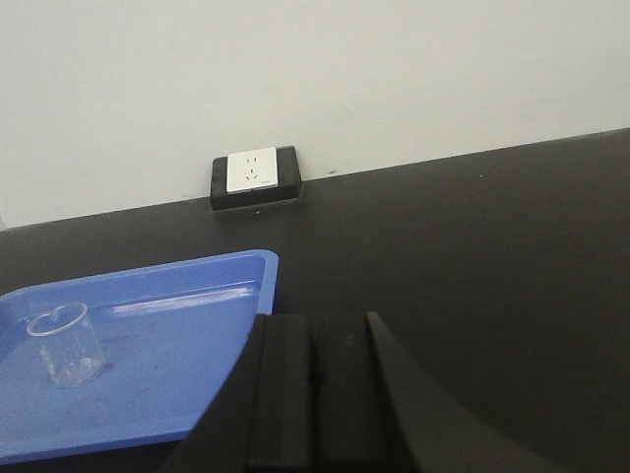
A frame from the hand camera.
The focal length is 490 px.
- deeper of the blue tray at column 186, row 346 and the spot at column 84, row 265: spot at column 84, row 265
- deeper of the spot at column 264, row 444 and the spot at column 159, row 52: spot at column 159, row 52
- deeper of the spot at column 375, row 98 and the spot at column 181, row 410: spot at column 375, row 98
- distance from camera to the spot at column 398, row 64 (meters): 0.807
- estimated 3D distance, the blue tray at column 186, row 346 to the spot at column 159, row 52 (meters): 0.544
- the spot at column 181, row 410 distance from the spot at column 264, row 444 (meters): 0.343
